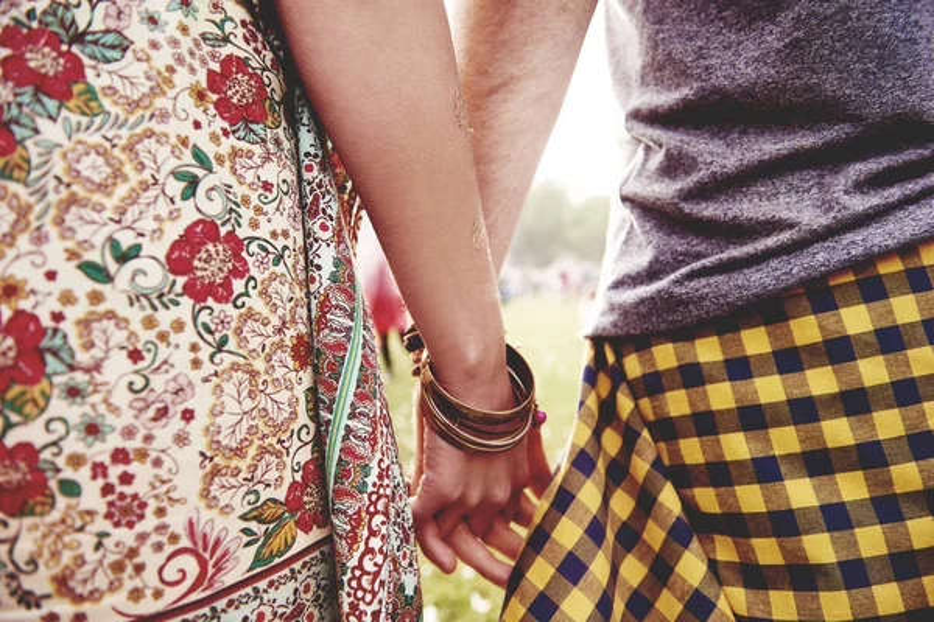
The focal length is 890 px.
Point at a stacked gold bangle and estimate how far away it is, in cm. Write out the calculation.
Pixel: (474, 419)
Opposite edges: (419, 394), (544, 422)
Size in the image = √((544 − 419)² + (422 − 394)²) = 128 px
Actual size ≈ 7.8 cm
Distance from the camera = focal length × actual size ÷ size in the image = 890 × 7.8 ÷ 128 = 54.2 cm
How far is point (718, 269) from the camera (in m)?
0.513
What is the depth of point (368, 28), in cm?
43.7
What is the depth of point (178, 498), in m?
0.398
